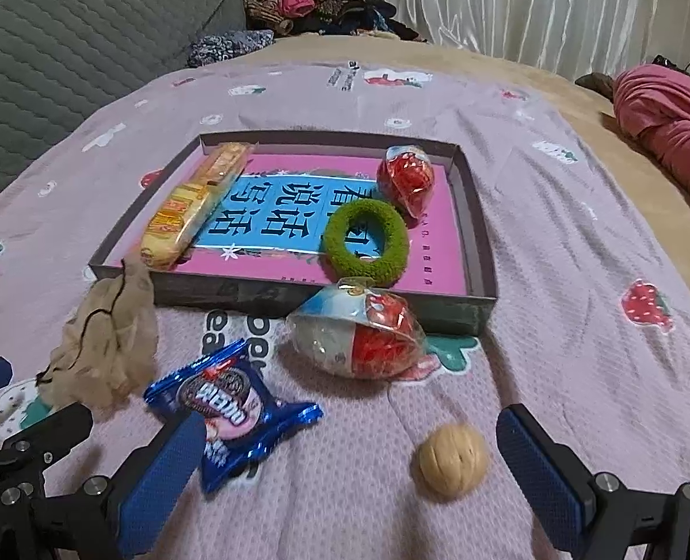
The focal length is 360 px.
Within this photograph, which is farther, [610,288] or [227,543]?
[610,288]

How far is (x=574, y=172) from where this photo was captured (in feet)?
1.29

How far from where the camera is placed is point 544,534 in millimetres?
118

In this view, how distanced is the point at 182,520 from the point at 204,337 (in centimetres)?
12.1

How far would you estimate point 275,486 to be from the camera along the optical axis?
14.5 centimetres

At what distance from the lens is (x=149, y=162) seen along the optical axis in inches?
15.48

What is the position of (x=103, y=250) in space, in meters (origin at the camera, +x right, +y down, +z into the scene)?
(-0.200, -0.028, 0.244)

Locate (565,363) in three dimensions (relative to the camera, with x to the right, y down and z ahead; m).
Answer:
(0.143, 0.052, 0.193)

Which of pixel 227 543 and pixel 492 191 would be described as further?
pixel 492 191

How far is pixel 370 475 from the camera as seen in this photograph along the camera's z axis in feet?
0.49

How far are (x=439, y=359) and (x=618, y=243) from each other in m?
0.26

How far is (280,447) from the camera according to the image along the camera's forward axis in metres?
0.16

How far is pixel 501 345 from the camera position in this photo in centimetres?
20.4

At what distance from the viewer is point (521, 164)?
385mm

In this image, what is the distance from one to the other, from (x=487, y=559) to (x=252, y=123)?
507 mm

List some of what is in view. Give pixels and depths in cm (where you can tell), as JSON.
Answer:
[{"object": "green hair tie", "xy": [366, 237]}, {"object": "yellow snack pack", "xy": [187, 210], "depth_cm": 26.3}, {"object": "walnut", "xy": [452, 460], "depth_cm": 13.5}, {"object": "beige mesh scrunchie", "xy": [110, 348]}, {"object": "shallow box lid", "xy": [478, 227], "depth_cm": 26.5}, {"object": "blue cookie pack", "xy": [231, 405], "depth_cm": 15.8}]

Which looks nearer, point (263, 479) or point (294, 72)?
point (263, 479)

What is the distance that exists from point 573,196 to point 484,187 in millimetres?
120
